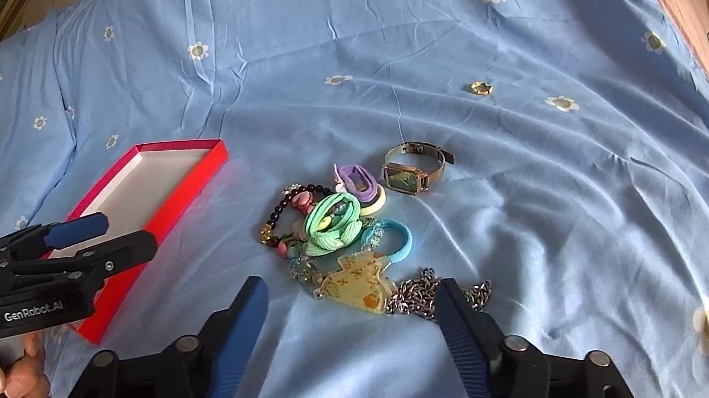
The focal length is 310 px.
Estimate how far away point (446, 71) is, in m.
0.42
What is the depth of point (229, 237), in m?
0.26
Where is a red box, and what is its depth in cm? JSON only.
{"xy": [147, 190], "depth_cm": 36.6}
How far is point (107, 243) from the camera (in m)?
0.13
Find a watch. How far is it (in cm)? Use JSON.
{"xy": [406, 179], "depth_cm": 25.3}
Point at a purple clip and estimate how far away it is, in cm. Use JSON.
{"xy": [366, 188], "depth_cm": 25.8}
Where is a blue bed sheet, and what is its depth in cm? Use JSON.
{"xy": [594, 192], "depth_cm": 19.4}
